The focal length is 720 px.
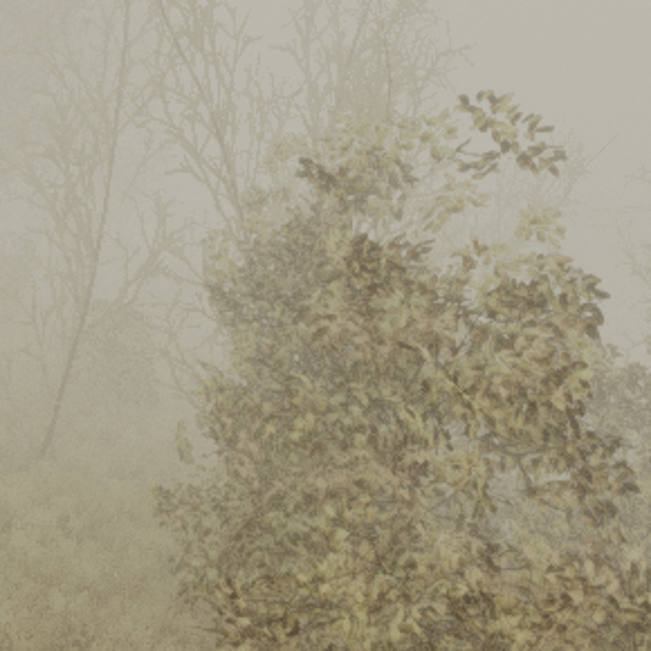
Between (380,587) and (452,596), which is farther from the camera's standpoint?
(380,587)

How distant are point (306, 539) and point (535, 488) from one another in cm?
214

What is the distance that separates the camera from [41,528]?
1085 centimetres

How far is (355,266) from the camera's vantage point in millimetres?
5707

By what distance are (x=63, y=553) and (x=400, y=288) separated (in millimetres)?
6740

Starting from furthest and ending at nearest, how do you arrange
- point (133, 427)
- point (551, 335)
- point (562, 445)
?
point (133, 427)
point (562, 445)
point (551, 335)

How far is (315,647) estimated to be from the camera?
23.7ft

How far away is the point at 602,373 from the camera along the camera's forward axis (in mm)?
10859

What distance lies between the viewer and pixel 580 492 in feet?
21.1

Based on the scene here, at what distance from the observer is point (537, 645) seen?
6.37 meters

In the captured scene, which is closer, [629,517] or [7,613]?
[7,613]

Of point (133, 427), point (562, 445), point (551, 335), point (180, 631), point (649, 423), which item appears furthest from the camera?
point (133, 427)

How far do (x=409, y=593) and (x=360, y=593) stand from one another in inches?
30.0

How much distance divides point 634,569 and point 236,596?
3464mm

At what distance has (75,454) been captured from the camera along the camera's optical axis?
526 inches

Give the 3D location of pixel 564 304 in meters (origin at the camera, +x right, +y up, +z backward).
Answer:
(1.92, 0.24, -6.17)

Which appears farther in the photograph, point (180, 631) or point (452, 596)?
point (180, 631)

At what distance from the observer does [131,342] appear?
18193mm

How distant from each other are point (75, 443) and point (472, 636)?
33.8 feet

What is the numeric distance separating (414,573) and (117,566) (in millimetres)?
4752

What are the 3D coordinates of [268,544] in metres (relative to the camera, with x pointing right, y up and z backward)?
(-0.59, -1.96, -7.36)

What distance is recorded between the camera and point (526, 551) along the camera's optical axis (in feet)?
22.8
